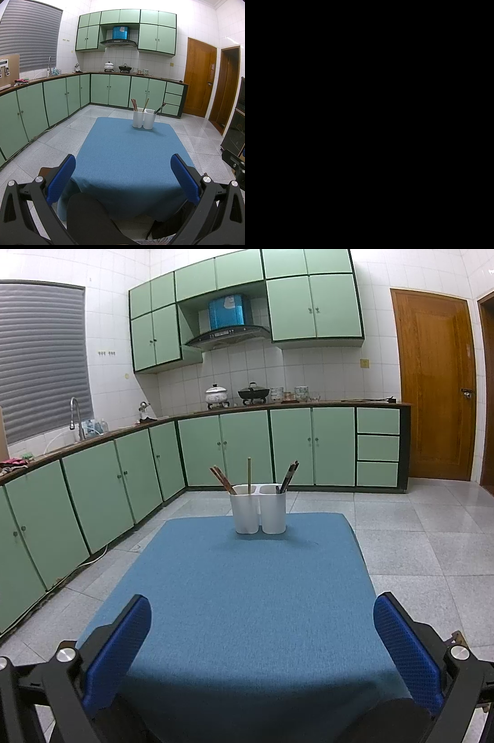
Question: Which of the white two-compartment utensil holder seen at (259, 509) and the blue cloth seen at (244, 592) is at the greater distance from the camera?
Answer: The white two-compartment utensil holder

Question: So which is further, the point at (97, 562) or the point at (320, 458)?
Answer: The point at (320, 458)

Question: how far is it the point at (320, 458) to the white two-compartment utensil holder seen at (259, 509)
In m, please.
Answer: Approximately 1.73 m

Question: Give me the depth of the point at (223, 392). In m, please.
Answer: Approximately 2.65 m

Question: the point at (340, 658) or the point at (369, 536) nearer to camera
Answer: The point at (340, 658)

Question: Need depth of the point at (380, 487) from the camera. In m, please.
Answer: Approximately 2.25 m

